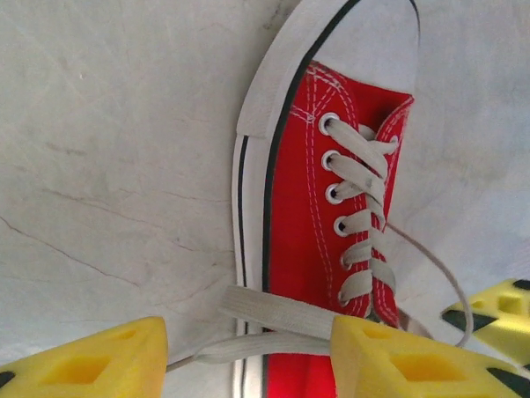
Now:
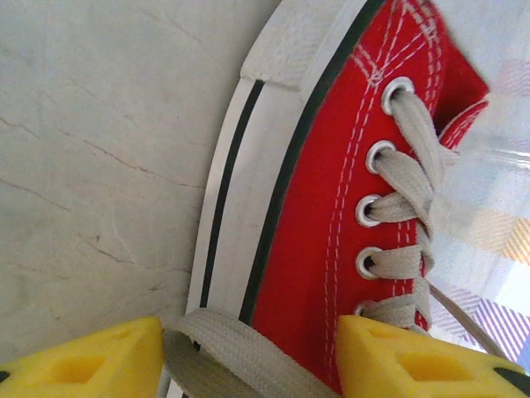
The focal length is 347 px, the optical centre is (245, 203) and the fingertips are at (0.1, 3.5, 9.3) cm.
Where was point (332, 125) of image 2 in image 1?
[290, 151]
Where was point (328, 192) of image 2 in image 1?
[301, 189]
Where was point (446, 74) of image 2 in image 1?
[357, 102]
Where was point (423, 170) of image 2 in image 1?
[360, 162]
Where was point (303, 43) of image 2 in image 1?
[263, 111]
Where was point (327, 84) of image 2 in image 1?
[281, 131]
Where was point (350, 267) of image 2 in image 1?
[331, 231]
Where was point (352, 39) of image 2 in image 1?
[288, 103]
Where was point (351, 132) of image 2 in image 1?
[305, 151]
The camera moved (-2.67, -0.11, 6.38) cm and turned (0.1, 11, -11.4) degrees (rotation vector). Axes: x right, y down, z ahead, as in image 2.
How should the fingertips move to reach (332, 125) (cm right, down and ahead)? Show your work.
Match in image 1: (290, 151)
Lens distortion: small
Corrected for the turn = (290, 151) rotated by (-0.1, -11, 11.4) degrees = (233, 155)
Parallax in x = 233 - 332 = -99 px
Pixels from centre = 233 - 245 = -12 px
Depth = (focal length × move right - pixels from centre × move ahead) / parallax = (347 × (-2.67) - (-12) × 6.38) / (-99) = (-926.49 - (-76.56)) / (-99) = -849.93 / (-99) = 8.6 cm
Right of the camera = (x - centre x) × depth / focal length = (332 - 245) × 8.6 / 347 = 2.2 cm
Down from the camera = (y - centre y) × depth / focal length = (125 - 203) × 8.6 / 347 = -1.9 cm
From the fingertips = (right, down, depth) - fingertips = (2.2, -1.9, 8.6) - (0.1, 3.5, 9.3) = (2.1, -5.4, -0.7) cm
Is that point where the fingertips would close? no
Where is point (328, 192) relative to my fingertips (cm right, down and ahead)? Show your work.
Match in image 1: (301, 189)
Lens distortion: small
Corrected for the turn = (301, 189) rotated by (-0.1, -11, 11.4) degrees = (236, 194)
Parallax in x = 236 - 328 = -92 px
Pixels from centre = 236 - 245 = -9 px
Depth = (focal length × move right - pixels from centre × move ahead) / parallax = (347 × (-2.67) - (-9) × 6.38) / (-92) = (-926.49 - (-57.42)) / (-92) = -869.07 / (-92) = 9.4 cm
Right of the camera = (x - centre x) × depth / focal length = (328 - 245) × 9.4 / 347 = 2.2 cm
Down from the camera = (y - centre y) × depth / focal length = (192 - 203) × 9.4 / 347 = -0.3 cm
From the fingertips = (right, down, depth) - fingertips = (2.2, -0.3, 9.4) - (0.1, 3.5, 9.3) = (2.1, -3.8, 0.1) cm
Is that point where the fingertips would close? no
